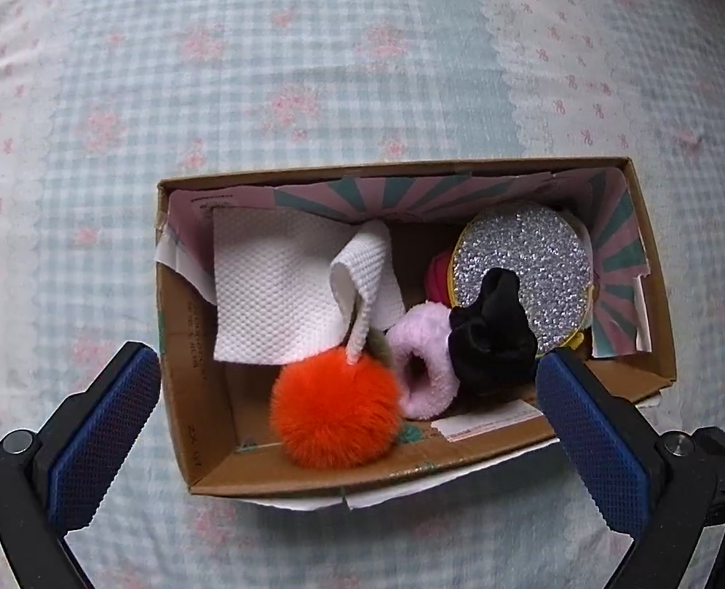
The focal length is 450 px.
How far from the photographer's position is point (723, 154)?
1.312 feet

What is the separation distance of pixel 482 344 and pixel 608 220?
6.03 inches

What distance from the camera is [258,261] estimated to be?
0.272 meters

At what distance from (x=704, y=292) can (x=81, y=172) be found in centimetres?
61.1

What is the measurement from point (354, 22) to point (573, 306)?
31.2 centimetres

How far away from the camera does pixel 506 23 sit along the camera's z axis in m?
0.382

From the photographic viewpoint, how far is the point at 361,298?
0.769ft

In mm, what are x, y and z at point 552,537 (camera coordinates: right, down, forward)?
(163, 219, 327)

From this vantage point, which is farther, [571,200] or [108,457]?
[571,200]

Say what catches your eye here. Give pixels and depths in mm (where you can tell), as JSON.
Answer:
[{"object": "round silver glitter pouch", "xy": [525, 271]}, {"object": "pink fluffy scrunchie", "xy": [424, 358], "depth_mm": 271}, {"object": "orange pompom", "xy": [336, 413], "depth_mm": 225}, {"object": "black scrunchie", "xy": [496, 333], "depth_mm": 249}, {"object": "open cardboard box", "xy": [198, 431], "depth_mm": 236}, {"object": "white paper towel", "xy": [278, 293], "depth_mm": 270}]

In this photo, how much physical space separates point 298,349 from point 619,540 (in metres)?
0.355

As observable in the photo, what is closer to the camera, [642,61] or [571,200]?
[571,200]

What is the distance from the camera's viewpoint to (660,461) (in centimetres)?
7.1

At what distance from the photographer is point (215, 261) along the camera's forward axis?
272 millimetres

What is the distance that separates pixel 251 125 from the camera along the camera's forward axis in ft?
1.112

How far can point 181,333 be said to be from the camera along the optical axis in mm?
238

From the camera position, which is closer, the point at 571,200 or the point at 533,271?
the point at 533,271

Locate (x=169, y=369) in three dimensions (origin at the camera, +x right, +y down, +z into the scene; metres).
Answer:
(-0.099, 0.042, 0.217)
